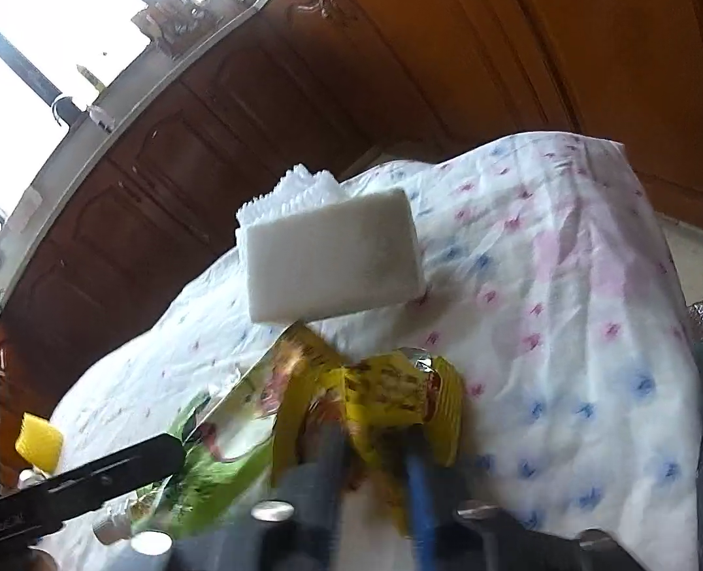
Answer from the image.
[request] which of the point at x=506, y=14 and the point at x=395, y=559 does the camera see from farther away
[reply] point at x=506, y=14
[request] How far is the yellow wrapper from where the picture was taken? (in millimeters) Roughly is fine. Leave out the unit. Write "not visible" for anything that's not in the picture.
[reply] 108
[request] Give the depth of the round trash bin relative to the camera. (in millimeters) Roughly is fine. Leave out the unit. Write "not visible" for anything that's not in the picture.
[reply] not visible
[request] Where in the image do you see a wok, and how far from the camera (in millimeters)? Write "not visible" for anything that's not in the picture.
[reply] not visible
